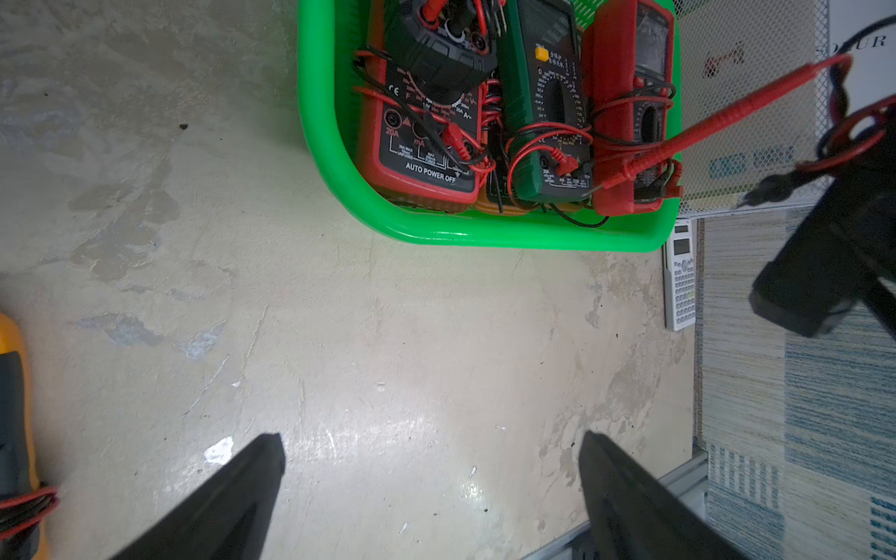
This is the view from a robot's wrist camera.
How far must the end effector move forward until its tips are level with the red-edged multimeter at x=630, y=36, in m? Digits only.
0.247
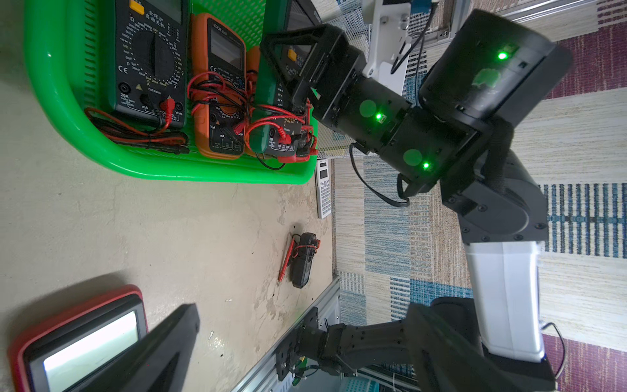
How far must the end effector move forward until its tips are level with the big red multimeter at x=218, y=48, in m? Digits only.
0.277
